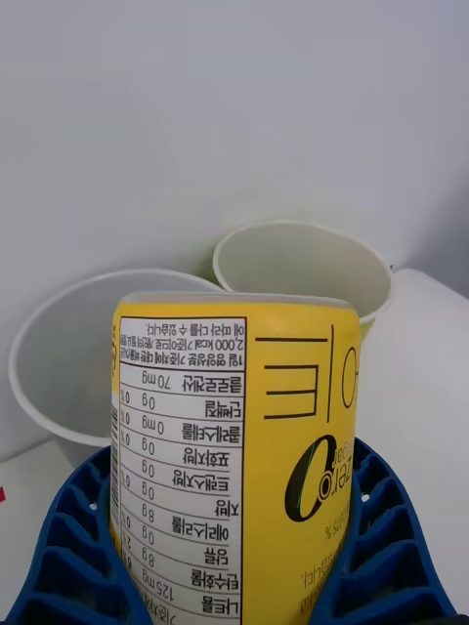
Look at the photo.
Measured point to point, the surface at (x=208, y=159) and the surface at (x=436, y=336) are 555 mm apart.
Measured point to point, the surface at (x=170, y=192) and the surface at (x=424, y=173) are 517 mm apart.
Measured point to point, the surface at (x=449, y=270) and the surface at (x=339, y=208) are 683 mm apart.
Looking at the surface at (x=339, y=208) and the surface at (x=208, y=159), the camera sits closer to the surface at (x=208, y=159).
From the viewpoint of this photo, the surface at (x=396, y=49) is 461 mm away.
